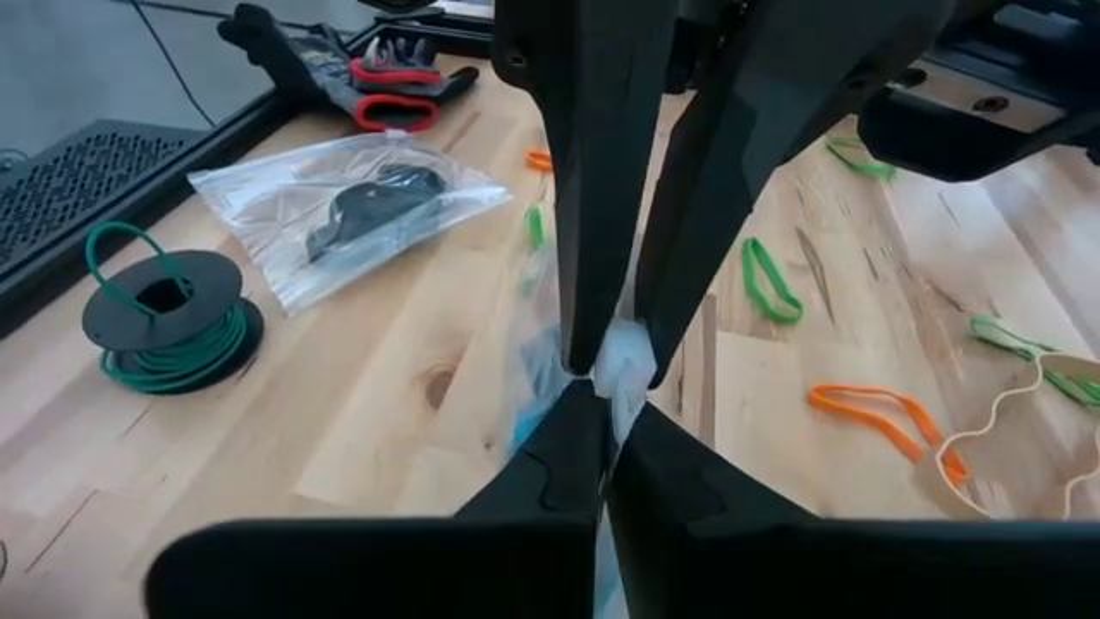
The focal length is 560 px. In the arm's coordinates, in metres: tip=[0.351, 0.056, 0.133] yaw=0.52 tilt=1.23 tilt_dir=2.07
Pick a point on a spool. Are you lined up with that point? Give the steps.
Spool: pixel (181, 284)
Going straight down, the gripper lands at: (606, 411)
Gap right in the image ≈ -0.188 m
Gap up in the image ≈ 0.145 m
Image right, in the arm's axes = (cos(yaw), sin(yaw)) = (cos(0.52), sin(0.52)) = (0.868, 0.497)
Image up, in the arm's axes = (-sin(yaw), cos(yaw)) = (-0.497, 0.868)
Move = gap right × image right + gap up × image up = -0.188 × (0.868, 0.497) + 0.145 × (-0.497, 0.868) = (-0.235, 0.032) m
Target = tip + move = (0.351, 0.056) + (-0.235, 0.032) = (0.116, 0.088) m
Length of the move = √((-0.235)² + 0.032²) = 0.237 m
Lined up (within 0.02 m)? 0.237 ≥ 0.02, so no
